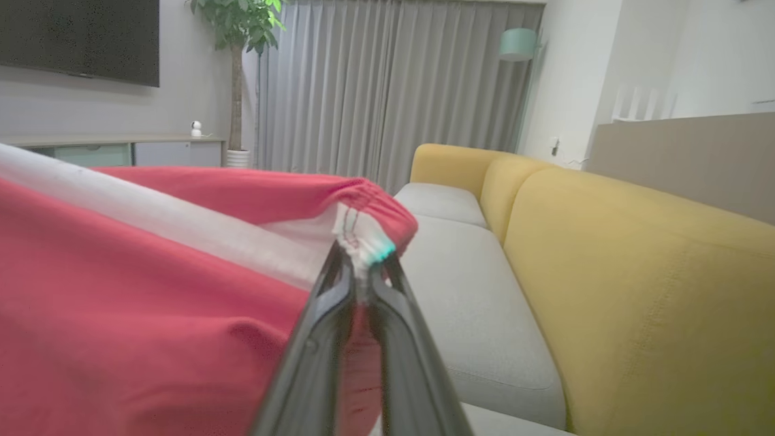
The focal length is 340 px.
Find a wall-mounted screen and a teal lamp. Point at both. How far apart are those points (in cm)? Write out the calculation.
Wall-mounted screen: pixel (56, 13), depth ≈ 181.6 cm
Teal lamp: pixel (517, 43), depth ≈ 276.9 cm
Gap in the image plane ≈ 306.8 cm
Depth gap = 276.9 - 181.6 = 95.3 cm
Distance = √(gap in the image plane² + depth gap²) = √(306.8² + 95.3²) = 321.3 cm
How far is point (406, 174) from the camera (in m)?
3.779
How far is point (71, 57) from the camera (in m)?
1.958
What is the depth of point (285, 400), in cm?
5.7
